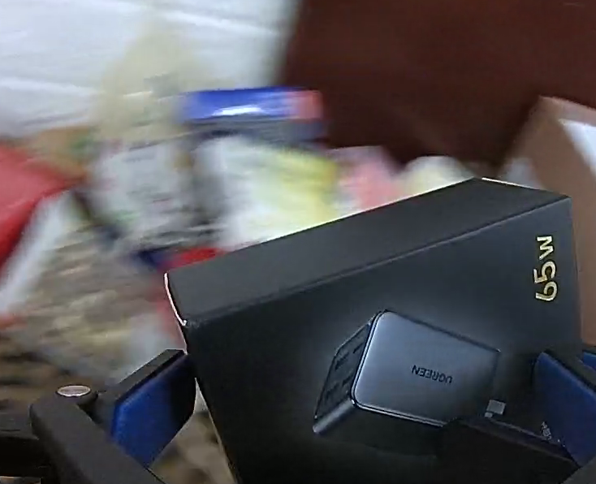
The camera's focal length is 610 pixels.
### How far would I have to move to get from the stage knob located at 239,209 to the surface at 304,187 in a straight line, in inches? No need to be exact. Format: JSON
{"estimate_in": null}

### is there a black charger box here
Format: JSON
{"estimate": true}

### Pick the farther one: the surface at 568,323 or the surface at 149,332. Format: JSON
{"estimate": "surface at 149,332"}

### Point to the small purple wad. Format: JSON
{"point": null}

